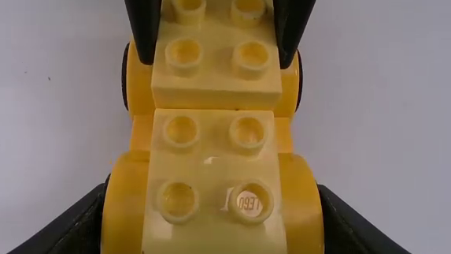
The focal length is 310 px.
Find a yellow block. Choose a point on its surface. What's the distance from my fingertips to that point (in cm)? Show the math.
Where the fingertips would meet: pixel (208, 203), depth: about 9.5 cm
Yellow block: pixel (214, 220), depth: about 6.7 cm
Forward = object depth - fingertip depth = 6.7 - 9.5 = -2.8 cm
Right of the fingertips: about 0.1 cm
Down from the fingertips: about -0.6 cm
Distance = sqrt(forward^2 + right^2 + down^2) = sqrt((-2.8)^2 + 0.1^2 + (-0.6)^2) = 2.9 cm
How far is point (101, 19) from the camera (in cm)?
14.8
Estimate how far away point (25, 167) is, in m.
0.113
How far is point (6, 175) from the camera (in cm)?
11.1
